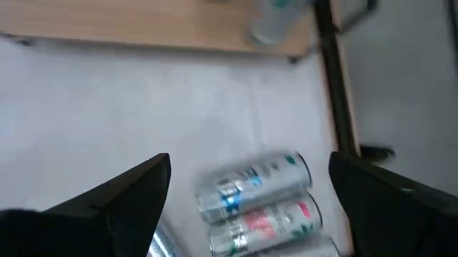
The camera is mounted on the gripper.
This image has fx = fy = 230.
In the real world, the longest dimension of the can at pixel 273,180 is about 157 millimeters.
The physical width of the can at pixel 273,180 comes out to 58 millimeters.
